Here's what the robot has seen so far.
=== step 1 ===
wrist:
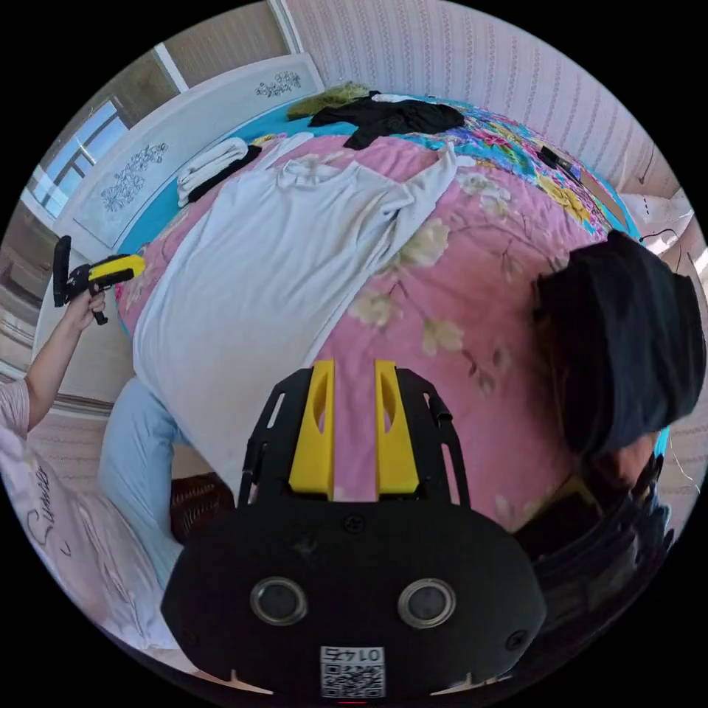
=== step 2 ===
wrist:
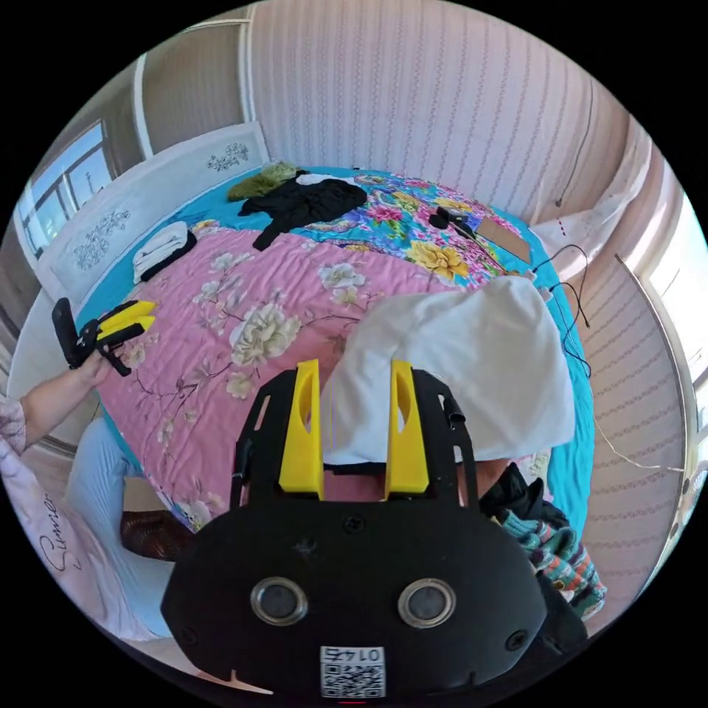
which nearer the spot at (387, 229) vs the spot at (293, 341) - the spot at (293, 341)
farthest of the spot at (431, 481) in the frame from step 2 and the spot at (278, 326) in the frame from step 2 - the spot at (278, 326) in the frame from step 2
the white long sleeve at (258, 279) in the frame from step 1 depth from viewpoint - 0.274 m
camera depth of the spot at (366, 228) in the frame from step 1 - 0.273 m
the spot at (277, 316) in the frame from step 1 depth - 0.254 m
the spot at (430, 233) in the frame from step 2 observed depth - 0.637 m
